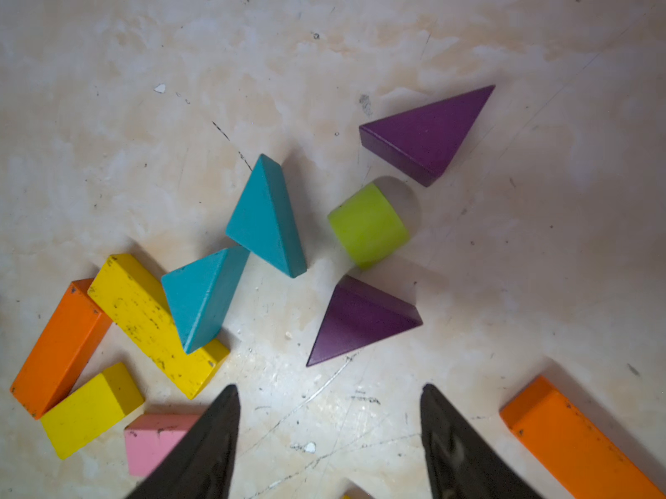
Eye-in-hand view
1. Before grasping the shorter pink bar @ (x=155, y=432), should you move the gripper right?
no
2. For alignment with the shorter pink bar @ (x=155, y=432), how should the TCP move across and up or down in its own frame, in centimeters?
left 10.0 centimeters / down 7.7 centimeters
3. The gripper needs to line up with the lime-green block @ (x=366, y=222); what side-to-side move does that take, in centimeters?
right 2.0 centimeters
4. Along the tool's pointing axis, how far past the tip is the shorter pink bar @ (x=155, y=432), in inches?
1.5 inches
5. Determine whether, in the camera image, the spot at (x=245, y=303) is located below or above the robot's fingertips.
above
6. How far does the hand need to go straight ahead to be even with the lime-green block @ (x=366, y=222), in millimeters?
67 millimeters
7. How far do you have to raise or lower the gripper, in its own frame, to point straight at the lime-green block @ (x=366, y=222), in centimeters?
up 3.6 centimeters
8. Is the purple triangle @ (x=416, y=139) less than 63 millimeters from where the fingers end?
no
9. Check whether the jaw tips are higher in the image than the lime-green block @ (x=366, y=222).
no
